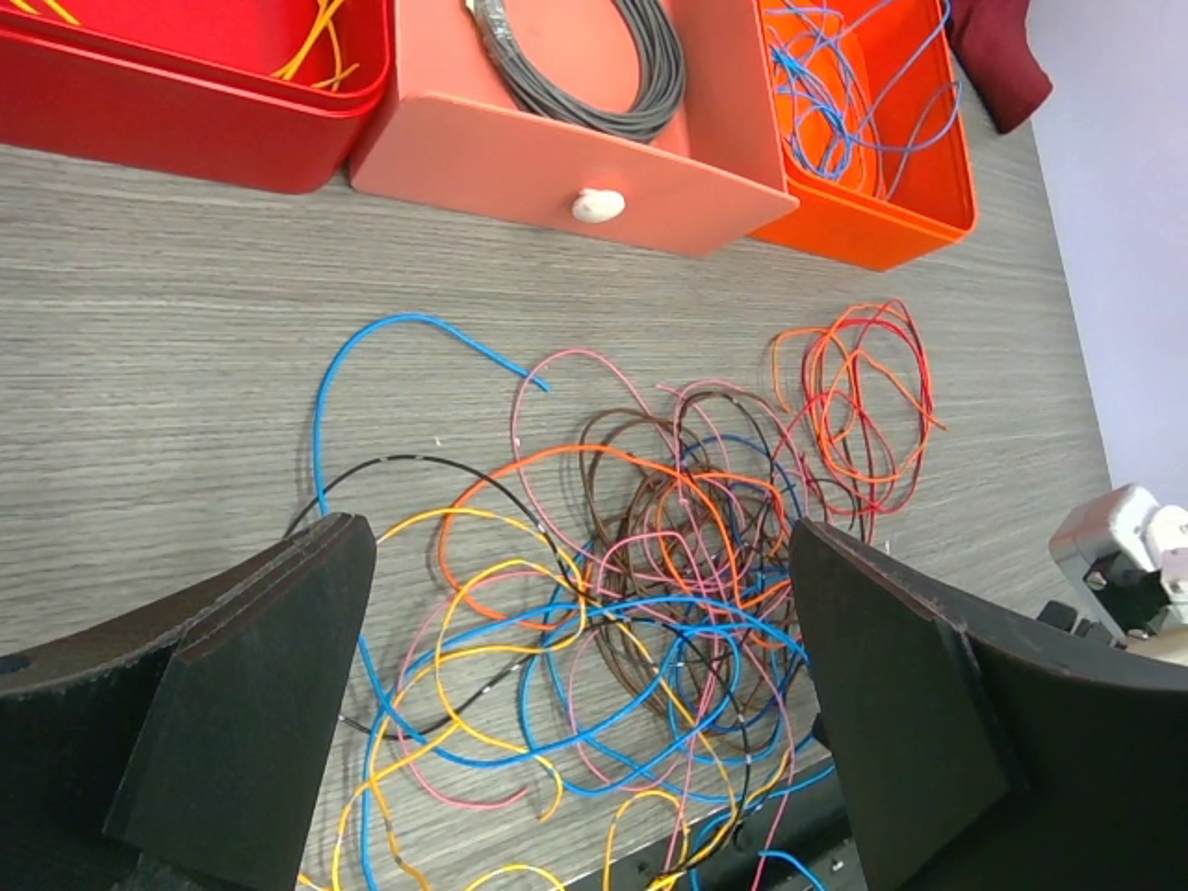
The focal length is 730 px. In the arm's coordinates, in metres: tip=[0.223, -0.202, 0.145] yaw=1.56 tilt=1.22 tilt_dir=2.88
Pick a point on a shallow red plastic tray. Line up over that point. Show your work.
Shallow red plastic tray: pixel (167, 88)
Going straight down, the gripper lands at: (366, 583)
Gap right in the image ≈ -0.083 m
Gap up in the image ≈ 0.126 m
Image right, in the arm's axes = (cos(yaw), sin(yaw)) = (cos(1.56), sin(1.56)) = (0.011, 1.000)
Image up, in the arm's axes = (-sin(yaw), cos(yaw)) = (-1.000, 0.011)
Move = gap right · image right + gap up · image up = -0.083 · (0.011, 1.000) + 0.126 · (-1.000, 0.011) = (-0.127, -0.082) m
Target = tip + move = (0.223, -0.202) + (-0.127, -0.082) = (0.096, -0.284) m
Length of the move = √((-0.127)² + (-0.082)²) = 0.151 m
Lined up to begin with (within 0.02 m)? 0.151 ≥ 0.02, so no
